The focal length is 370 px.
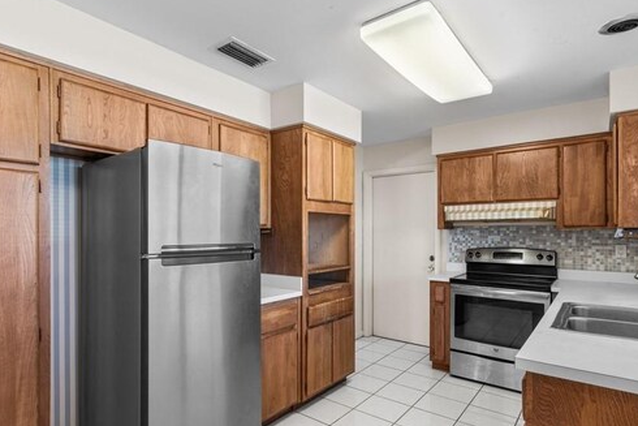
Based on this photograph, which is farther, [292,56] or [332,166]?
[332,166]

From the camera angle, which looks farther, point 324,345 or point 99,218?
point 324,345

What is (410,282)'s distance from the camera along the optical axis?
4.54m

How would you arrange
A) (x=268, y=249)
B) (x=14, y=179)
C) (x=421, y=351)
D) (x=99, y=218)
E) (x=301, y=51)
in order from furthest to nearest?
1. (x=421, y=351)
2. (x=268, y=249)
3. (x=301, y=51)
4. (x=99, y=218)
5. (x=14, y=179)

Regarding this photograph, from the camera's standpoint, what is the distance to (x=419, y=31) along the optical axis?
6.66 feet

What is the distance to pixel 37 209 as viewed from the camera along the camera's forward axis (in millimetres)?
1644

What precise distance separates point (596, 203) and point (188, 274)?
3297 mm

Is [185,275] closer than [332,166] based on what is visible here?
Yes

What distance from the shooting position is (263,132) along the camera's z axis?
9.85 feet

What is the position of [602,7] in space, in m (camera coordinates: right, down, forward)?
(1.37, -1.00, 2.07)

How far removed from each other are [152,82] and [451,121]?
2.87m

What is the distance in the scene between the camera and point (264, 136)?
3.00 m

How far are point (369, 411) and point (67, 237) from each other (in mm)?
2428

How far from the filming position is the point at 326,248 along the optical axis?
3605 mm

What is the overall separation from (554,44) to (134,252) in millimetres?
2635

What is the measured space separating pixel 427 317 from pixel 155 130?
141 inches

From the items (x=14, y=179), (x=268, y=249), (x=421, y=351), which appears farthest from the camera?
(x=421, y=351)

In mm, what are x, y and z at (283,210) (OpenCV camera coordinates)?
(-295, -14, 2940)

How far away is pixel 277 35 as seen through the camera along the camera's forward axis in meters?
2.17

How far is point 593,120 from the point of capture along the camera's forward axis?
339 cm

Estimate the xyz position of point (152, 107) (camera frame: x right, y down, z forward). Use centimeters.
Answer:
(-101, -63, 221)

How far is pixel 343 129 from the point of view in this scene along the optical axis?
3.28 m

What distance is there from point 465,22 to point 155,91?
1755mm
